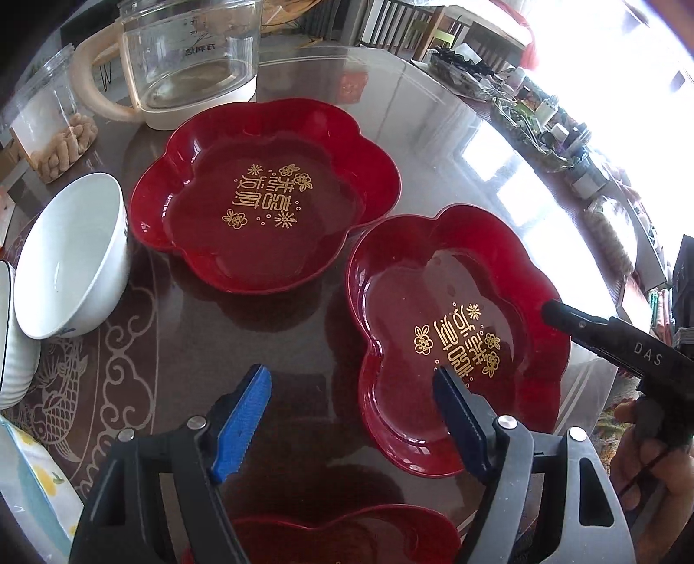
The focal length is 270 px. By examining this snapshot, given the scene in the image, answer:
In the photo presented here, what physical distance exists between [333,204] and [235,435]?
16.1cm

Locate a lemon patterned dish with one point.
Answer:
(34, 477)

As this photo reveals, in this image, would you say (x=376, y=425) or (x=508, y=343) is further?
(x=508, y=343)

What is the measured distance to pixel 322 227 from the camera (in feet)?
0.58

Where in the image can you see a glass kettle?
(190,57)

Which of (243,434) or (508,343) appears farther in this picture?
(508,343)

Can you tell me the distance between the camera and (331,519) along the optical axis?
120mm

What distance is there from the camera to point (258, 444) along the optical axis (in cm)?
12.9

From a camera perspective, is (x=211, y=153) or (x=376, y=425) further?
(x=211, y=153)

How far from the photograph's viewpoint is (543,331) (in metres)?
0.17

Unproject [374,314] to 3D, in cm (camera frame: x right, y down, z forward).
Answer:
(1.5, 1.0, 16.2)

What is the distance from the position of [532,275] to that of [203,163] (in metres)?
0.27

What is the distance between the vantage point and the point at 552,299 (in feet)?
0.55

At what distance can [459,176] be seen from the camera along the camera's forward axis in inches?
9.69

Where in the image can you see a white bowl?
(72,256)

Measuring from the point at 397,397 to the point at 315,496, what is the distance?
0.08 metres

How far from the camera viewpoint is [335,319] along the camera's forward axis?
0.17m

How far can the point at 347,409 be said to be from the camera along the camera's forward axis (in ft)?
0.48

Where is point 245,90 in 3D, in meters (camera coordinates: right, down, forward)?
(-0.115, -0.228, 0.208)

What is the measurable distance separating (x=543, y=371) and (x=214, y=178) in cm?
29.2
